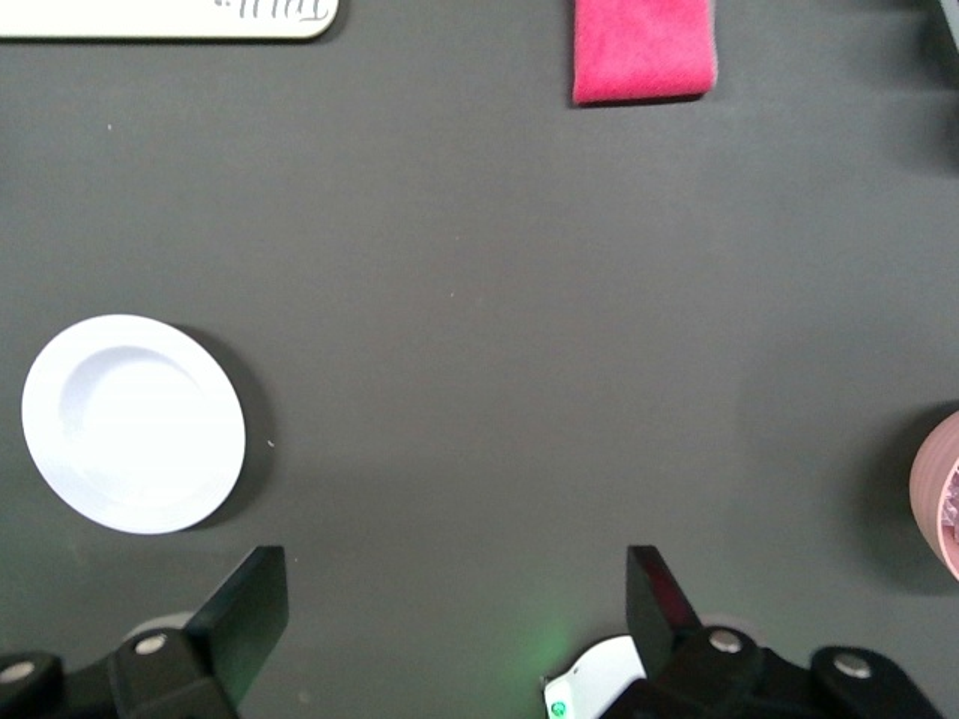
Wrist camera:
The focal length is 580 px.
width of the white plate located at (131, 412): 8.7 in
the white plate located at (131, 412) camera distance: 22.9 in
